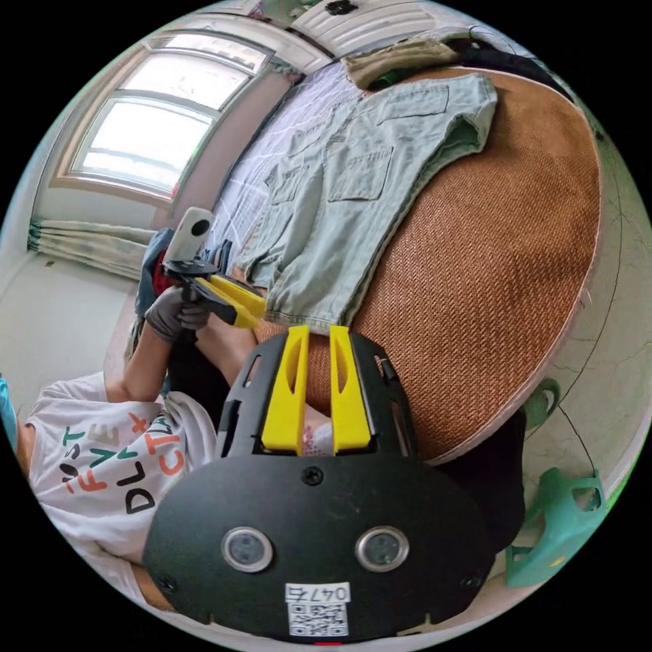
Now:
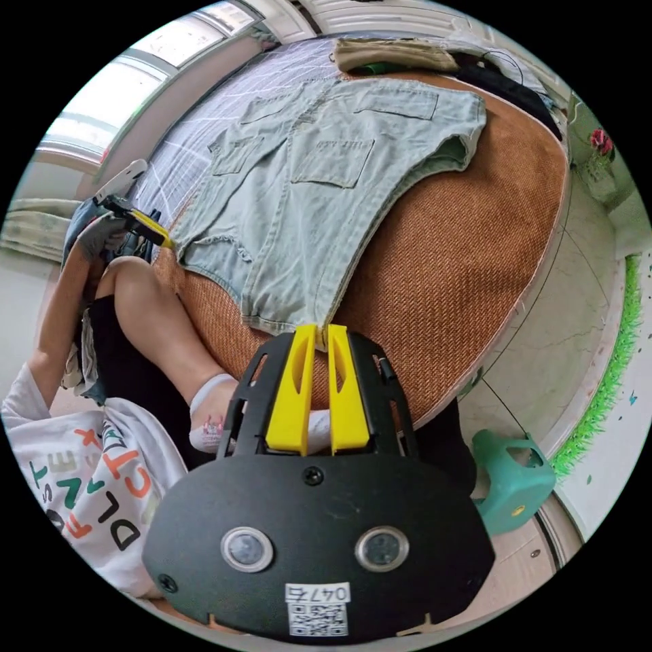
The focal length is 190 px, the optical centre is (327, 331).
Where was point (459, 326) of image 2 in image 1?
[512, 326]
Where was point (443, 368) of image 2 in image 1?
[494, 381]
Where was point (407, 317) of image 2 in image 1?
[448, 319]
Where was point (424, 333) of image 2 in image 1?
[468, 337]
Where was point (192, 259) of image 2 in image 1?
[258, 276]
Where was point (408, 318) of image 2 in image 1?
[448, 320]
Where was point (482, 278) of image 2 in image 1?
[534, 265]
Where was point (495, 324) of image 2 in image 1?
[558, 322]
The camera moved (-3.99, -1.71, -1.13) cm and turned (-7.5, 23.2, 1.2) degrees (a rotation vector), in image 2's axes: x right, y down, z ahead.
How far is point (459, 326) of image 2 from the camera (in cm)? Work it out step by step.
In image 1: (512, 326)
Lens distortion: too large to triangulate
Estimated depth ≈ 15.5 cm
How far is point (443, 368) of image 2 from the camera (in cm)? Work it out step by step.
In image 1: (494, 381)
Lens distortion: too large to triangulate
Estimated depth ≈ 16.0 cm
